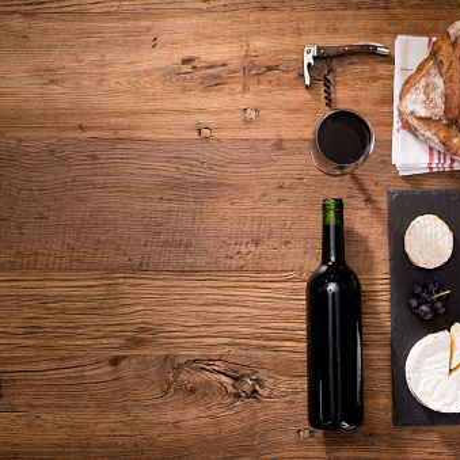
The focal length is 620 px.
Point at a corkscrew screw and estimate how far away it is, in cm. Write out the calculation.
Pixel: (329, 61)
Edge pixels: (304, 75), (379, 44)
Span in the image = sqrt((379 - 304)^2 + (75 - 44)^2) = 81 px
True span ≈ 11.1 cm
Depth = focal length * true span / span in the image = 620 * 11.1 / 81 = 85.0 cm
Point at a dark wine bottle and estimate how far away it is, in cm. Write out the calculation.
Pixel: (335, 331)
Edge pixels: (333, 198), (335, 426)
Span in the image = sqrt((335 - 333)^2 + (426 - 198)^2) = 228 px
True span ≈ 28.8 cm
Depth = focal length * true span / span in the image = 620 * 28.8 / 228 = 78.3 cm
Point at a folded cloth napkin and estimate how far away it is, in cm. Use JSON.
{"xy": [419, 149], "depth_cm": 85.2}
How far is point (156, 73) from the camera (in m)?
0.864
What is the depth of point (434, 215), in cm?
85.6
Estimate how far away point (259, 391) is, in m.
0.862
